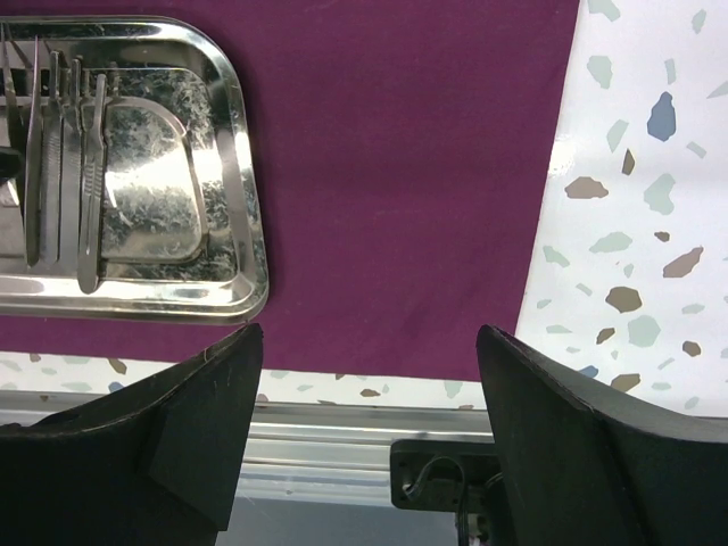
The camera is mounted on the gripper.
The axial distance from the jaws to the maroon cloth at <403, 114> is 4.4 inches.
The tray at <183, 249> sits 6.3 inches from the gripper's fingertips.
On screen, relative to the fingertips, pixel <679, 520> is lower.
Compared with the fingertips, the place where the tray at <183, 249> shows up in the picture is higher.
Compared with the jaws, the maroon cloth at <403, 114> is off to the right.
